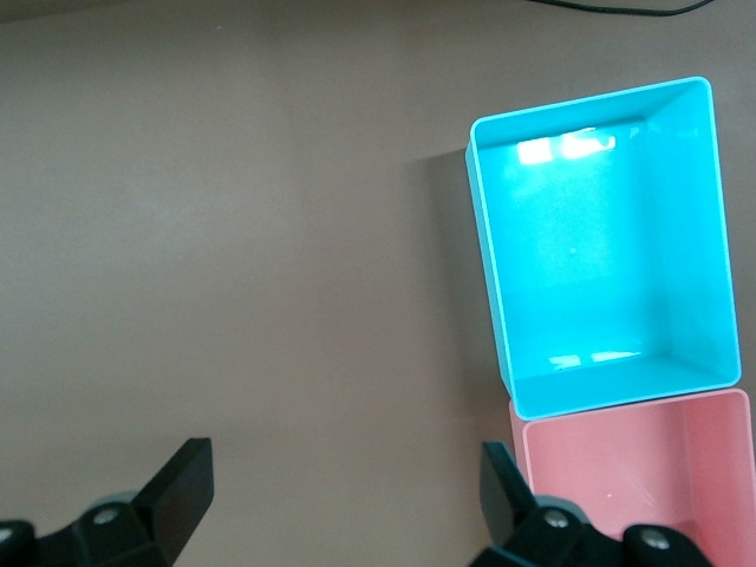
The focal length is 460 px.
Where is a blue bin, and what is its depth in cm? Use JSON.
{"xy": [597, 189], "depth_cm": 57.0}
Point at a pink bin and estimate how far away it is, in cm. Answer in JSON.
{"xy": [667, 461], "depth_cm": 59.9}
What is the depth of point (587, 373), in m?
0.576
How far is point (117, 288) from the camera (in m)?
0.595
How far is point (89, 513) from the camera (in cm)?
10.5
